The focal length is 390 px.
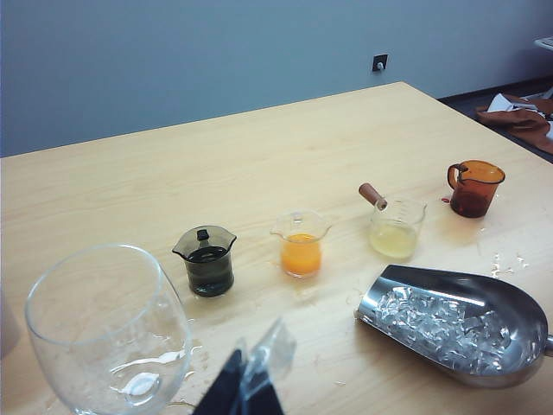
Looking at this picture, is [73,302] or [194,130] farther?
[194,130]

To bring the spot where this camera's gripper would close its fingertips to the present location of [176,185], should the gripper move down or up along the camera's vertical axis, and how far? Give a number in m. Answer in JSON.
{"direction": "up", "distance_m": 0.074}

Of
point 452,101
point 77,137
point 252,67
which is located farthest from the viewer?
point 452,101

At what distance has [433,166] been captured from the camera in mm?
654

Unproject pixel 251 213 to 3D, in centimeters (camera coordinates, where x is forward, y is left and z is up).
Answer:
(55.7, 4.7, -0.8)

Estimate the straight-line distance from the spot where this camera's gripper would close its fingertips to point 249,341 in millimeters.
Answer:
319

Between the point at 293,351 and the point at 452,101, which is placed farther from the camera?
the point at 452,101

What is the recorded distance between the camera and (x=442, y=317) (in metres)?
0.378

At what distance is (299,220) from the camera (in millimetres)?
469

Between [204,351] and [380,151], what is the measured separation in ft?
1.514

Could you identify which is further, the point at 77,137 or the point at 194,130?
the point at 77,137

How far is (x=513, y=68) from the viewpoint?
2.842 m

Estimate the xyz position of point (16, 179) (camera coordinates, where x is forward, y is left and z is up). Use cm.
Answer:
(62.5, 42.3, 4.6)

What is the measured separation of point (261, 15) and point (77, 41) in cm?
74.9

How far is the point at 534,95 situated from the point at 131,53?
2.823m

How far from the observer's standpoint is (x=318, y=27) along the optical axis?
189.5 centimetres

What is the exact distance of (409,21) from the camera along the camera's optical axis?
7.048 feet

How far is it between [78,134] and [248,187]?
1.324 m

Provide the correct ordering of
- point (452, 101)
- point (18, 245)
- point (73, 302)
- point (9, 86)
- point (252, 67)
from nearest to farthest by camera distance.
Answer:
point (73, 302) → point (18, 245) → point (9, 86) → point (252, 67) → point (452, 101)

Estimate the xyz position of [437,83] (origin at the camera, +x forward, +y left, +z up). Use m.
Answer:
(2.553, -0.996, 0.810)

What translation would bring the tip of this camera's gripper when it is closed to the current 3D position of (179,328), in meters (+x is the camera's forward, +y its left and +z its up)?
(0.127, 0.050, -0.030)

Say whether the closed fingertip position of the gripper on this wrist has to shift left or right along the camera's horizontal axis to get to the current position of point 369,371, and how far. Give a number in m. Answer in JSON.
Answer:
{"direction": "right", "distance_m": 0.090}

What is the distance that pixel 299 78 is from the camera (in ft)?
6.577

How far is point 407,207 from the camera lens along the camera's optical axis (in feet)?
1.648

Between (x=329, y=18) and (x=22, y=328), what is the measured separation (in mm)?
1880

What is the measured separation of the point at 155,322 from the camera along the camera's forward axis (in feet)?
0.661

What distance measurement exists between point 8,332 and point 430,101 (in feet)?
2.736
